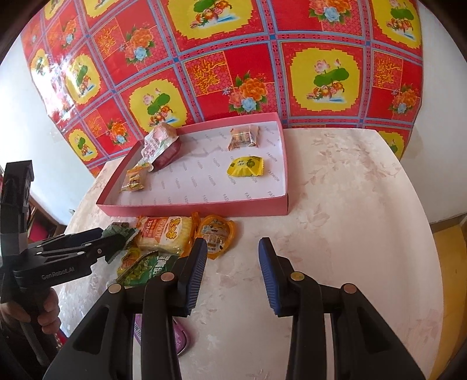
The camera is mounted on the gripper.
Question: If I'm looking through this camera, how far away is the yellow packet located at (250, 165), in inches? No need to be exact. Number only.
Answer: 8

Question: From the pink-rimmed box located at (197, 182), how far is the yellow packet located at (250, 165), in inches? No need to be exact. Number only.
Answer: 3

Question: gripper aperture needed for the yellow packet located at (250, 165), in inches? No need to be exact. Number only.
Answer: 1

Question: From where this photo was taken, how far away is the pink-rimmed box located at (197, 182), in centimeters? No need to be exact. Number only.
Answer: 24

